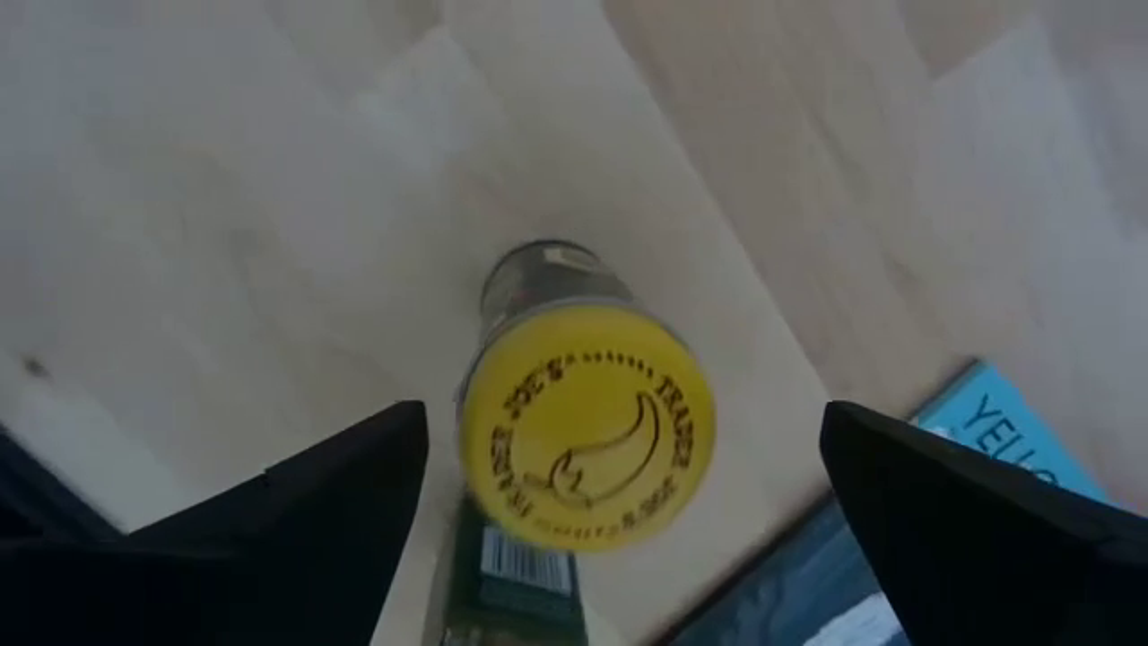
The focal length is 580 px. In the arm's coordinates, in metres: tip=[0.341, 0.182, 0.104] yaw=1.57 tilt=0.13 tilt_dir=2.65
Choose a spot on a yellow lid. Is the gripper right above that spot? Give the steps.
Yellow lid: pixel (587, 426)
Spot straight below the gripper: (638, 423)
Error right in the picture ~ -0.009 m
Error up in the picture ~ 0.001 m
Picture right, in the arm's axes = (cos(yaw), sin(yaw)) = (cos(1.57), sin(1.57)) = (0.001, 1.000)
Picture up, in the arm's axes = (-sin(yaw), cos(yaw)) = (-1.000, 0.001)
Move = error right * picture right + error up * picture up = -0.009 * (0.001, 1.000) + 0.001 * (-1.000, 0.001) = (-0.001, -0.009) m
Goal = tip + move = (0.341, 0.182) + (-0.001, -0.009) = (0.340, 0.173) m
Distance to move = sqrt((-0.001)**2 + (-0.009)**2) = 0.009 m
Lined up (within 0.02 m)? 0.009 < 0.02, so yes
